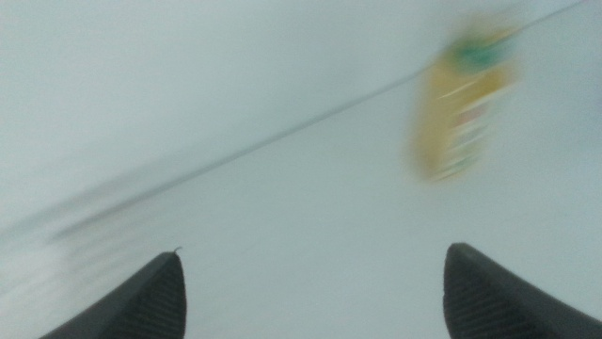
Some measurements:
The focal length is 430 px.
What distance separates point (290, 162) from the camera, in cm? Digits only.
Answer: 50.3
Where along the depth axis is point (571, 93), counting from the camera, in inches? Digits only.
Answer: 19.4
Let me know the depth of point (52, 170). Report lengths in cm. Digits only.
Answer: 42.2
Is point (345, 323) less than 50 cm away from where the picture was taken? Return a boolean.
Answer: true
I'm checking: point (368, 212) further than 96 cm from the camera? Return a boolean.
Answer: false
